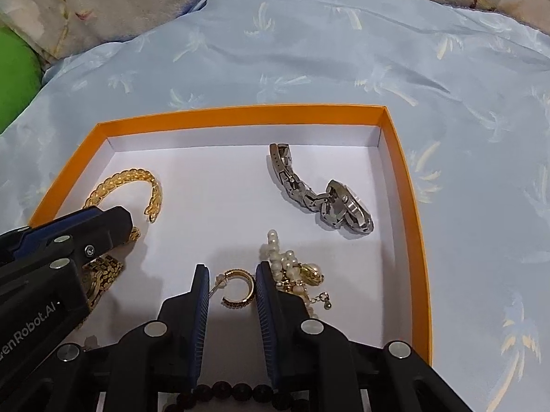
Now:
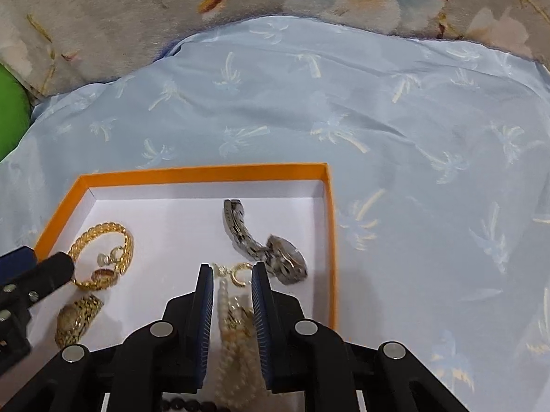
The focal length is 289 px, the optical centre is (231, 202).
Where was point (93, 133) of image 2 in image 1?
[112, 86]
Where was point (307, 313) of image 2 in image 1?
[375, 270]
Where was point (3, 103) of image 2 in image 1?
[12, 67]
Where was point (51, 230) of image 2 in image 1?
[60, 186]
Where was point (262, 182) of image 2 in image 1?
[313, 125]
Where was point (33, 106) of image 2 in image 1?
[44, 70]
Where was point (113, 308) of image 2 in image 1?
[135, 270]
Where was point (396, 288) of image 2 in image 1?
[464, 244]
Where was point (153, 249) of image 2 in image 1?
[185, 200]
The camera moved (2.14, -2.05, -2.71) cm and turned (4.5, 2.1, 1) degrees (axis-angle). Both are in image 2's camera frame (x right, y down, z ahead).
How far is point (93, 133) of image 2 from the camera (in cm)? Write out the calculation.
Match in image 1: (112, 86)
Lens distortion: too large to triangulate
Estimated depth ≈ 31.5 cm
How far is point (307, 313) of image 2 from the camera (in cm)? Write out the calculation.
Match in image 1: (375, 270)
Lens distortion: too large to triangulate
Estimated depth ≈ 14.5 cm
